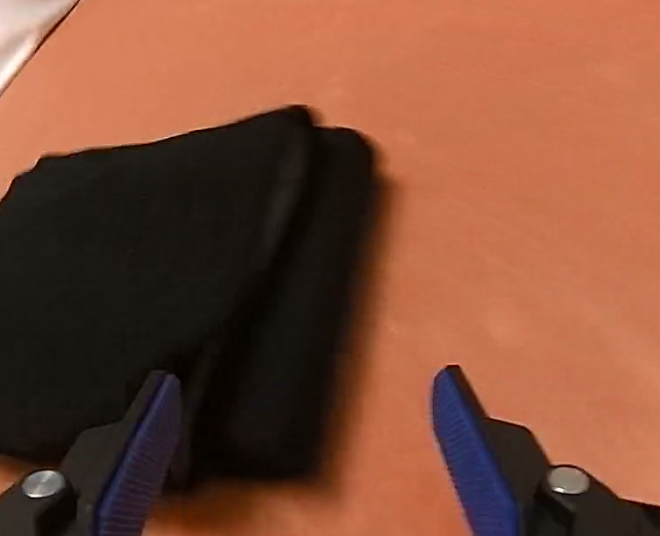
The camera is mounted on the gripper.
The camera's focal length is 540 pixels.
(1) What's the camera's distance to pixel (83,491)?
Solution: The camera is separated from pixel (83,491) by 75 mm.
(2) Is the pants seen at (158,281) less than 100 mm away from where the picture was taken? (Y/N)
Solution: N
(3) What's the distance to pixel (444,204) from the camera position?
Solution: From the lens, pixel (444,204) is about 226 mm away.
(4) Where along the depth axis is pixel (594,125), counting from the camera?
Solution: Looking through the camera, pixel (594,125) is about 215 mm away.
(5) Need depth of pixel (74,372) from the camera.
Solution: The camera is separated from pixel (74,372) by 215 mm.
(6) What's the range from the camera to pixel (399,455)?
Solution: Pixel (399,455) lies at roughly 168 mm from the camera.
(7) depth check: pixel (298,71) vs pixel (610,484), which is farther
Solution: Between pixel (298,71) and pixel (610,484), the one lying at greater depth is pixel (298,71).
